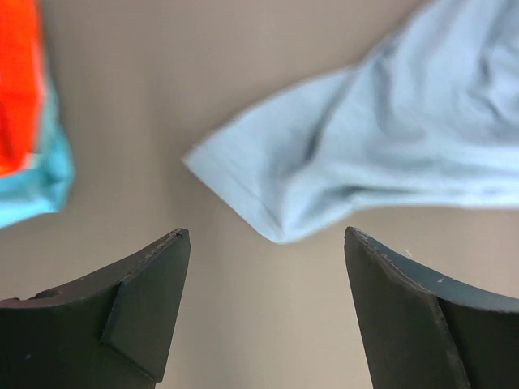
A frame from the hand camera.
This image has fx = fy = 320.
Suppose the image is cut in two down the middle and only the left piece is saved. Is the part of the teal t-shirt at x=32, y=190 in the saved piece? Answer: yes
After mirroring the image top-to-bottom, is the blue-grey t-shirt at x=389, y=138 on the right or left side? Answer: right
